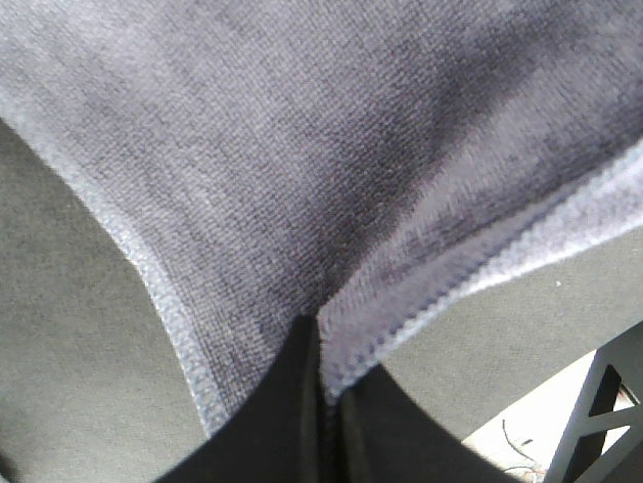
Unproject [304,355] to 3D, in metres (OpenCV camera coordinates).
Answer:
(-0.003, 0.021, 0.096)

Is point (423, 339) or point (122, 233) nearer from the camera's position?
point (122, 233)

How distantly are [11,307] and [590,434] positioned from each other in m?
0.393

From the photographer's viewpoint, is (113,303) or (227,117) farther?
(113,303)

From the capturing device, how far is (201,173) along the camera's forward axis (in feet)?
0.502

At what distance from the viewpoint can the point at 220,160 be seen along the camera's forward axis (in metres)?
0.153

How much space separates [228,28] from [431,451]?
120mm

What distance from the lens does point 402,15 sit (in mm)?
141

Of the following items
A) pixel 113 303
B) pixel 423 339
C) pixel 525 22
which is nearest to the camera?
pixel 525 22

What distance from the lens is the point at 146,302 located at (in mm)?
191

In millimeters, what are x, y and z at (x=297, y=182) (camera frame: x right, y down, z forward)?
(-7, -18, 155)

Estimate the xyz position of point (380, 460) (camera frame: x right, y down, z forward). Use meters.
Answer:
(0.007, 0.027, 0.065)

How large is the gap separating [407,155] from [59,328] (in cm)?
14.5

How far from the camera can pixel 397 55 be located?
14.5 cm

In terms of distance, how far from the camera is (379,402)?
8.1 centimetres

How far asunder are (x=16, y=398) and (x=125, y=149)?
0.433 feet

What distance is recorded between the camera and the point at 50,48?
13.6cm

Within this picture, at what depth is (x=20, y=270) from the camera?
0.177 meters

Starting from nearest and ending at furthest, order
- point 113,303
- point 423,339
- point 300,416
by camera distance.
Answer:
point 300,416 < point 113,303 < point 423,339

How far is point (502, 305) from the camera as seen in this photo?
0.209 m

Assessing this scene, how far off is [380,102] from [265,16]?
0.135 ft

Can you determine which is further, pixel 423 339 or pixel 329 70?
pixel 423 339

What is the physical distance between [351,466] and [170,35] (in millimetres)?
122
